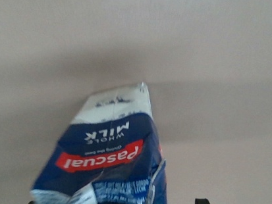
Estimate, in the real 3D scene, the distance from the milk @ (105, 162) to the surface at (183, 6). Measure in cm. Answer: 20cm.
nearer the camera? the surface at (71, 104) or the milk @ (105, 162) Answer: The milk @ (105, 162).
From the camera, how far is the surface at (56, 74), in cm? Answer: 30cm.
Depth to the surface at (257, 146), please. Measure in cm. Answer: 33cm.
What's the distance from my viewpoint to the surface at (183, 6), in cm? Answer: 28cm.
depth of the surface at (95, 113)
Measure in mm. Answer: 235mm.
